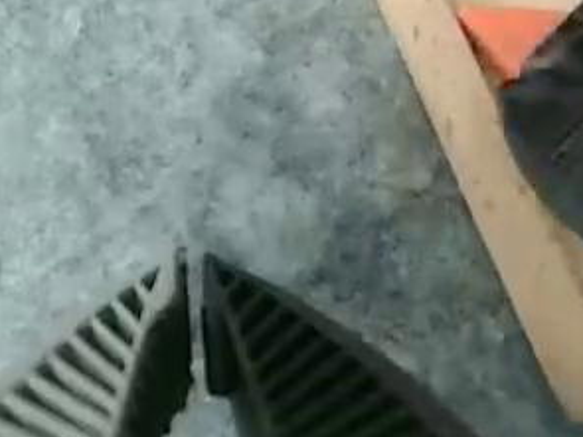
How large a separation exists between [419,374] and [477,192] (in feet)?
0.095

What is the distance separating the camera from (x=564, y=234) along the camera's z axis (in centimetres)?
13.7

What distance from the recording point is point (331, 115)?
141 millimetres

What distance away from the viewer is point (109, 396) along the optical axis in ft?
0.305

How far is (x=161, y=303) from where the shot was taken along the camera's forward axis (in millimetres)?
108

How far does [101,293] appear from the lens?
0.141 m

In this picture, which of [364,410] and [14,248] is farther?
[14,248]

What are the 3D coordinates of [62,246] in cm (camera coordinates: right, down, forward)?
(-3.6, 0.4, 14.2)

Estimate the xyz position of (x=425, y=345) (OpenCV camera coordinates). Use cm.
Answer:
(2.0, 1.9, 14.0)

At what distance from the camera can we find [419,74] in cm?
13.8

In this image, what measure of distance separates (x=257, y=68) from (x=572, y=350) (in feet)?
0.208

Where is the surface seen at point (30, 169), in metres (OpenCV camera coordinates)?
(-0.042, -0.008, 0.143)

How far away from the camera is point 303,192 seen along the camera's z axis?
0.463 ft

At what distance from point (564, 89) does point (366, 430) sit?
0.184 feet

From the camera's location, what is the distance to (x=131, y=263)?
14.2 centimetres

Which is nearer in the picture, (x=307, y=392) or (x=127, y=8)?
(x=307, y=392)

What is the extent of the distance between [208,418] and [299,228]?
0.032 m

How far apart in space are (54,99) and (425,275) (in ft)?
0.214

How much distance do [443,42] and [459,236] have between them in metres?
0.030

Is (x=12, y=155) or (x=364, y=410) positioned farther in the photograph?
(x=12, y=155)

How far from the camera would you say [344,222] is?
141 millimetres
